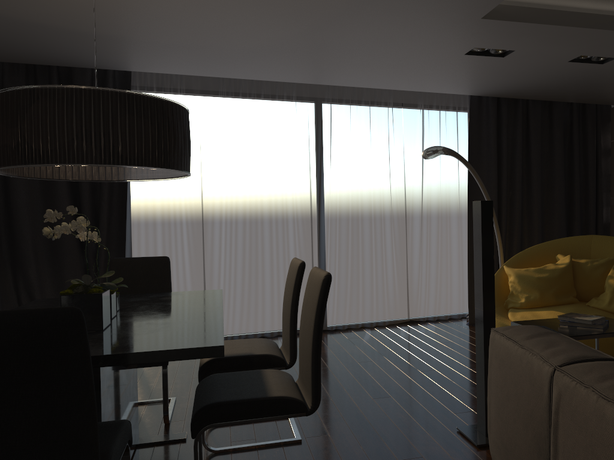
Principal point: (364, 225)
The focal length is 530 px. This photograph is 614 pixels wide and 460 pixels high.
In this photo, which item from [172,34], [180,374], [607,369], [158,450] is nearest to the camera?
[607,369]

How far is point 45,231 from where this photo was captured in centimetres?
227

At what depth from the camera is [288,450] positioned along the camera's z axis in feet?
8.90

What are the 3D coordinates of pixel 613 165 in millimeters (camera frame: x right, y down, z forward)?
(3041, -733, 6463)

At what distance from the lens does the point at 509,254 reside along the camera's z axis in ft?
20.0

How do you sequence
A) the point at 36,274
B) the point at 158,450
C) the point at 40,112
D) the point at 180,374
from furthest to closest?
the point at 36,274
the point at 180,374
the point at 158,450
the point at 40,112

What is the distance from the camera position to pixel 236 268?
5.31 meters

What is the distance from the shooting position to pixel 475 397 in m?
3.46

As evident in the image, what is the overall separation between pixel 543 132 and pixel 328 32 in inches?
138

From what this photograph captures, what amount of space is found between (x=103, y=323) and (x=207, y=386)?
0.50 metres

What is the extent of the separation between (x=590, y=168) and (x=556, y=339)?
4.76 m

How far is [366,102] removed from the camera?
575cm

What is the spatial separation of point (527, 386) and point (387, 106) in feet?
14.0

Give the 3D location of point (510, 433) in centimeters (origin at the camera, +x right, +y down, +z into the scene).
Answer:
(59, 84, 213)

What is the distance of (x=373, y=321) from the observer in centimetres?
578

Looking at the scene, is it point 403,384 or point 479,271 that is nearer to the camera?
point 479,271

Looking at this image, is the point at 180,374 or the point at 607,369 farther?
the point at 180,374

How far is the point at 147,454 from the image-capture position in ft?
8.87

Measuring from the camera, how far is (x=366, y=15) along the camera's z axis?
11.1 feet

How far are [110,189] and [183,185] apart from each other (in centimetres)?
65

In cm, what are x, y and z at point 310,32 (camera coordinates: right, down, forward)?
(-38, -134, 368)

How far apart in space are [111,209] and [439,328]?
3.46 metres

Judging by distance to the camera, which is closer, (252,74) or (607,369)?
(607,369)
